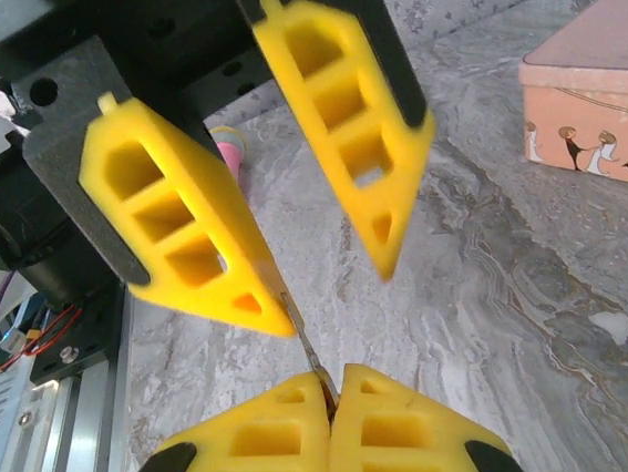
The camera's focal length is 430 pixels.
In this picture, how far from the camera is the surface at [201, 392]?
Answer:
29.0 cm.
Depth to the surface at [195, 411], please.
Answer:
28.0 cm.
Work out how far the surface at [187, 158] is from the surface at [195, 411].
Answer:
22.9 cm.
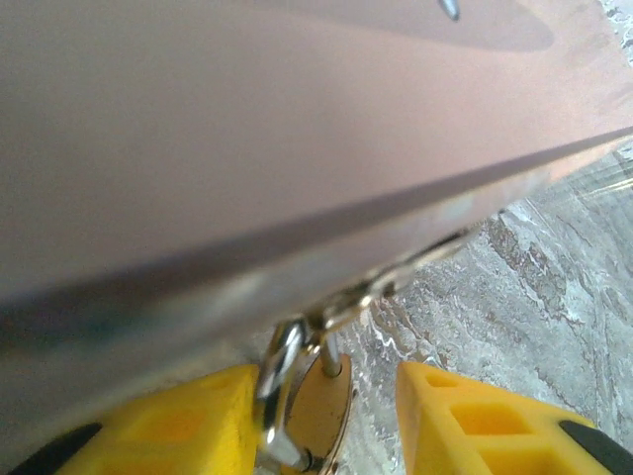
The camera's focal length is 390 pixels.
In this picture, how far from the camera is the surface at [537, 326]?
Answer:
21.9 cm.
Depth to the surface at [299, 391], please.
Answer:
11.0 cm.
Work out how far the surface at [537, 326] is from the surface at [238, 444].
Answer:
20.1 cm.
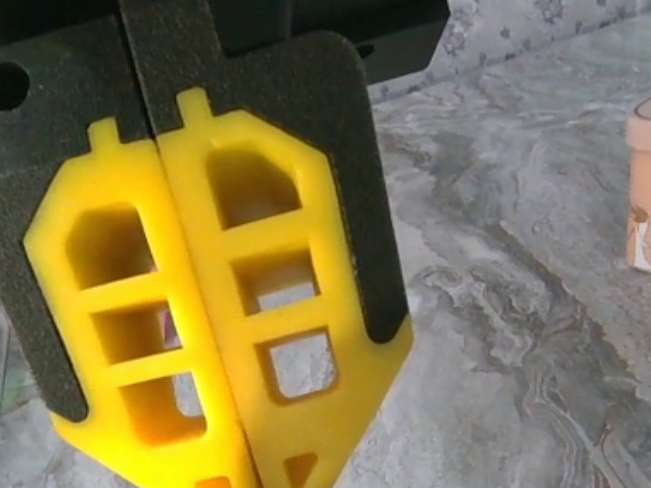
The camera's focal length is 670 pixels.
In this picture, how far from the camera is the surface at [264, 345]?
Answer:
8.9 cm.
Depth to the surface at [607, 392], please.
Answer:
30.9 cm.
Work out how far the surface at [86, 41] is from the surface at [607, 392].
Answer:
29.0 cm.
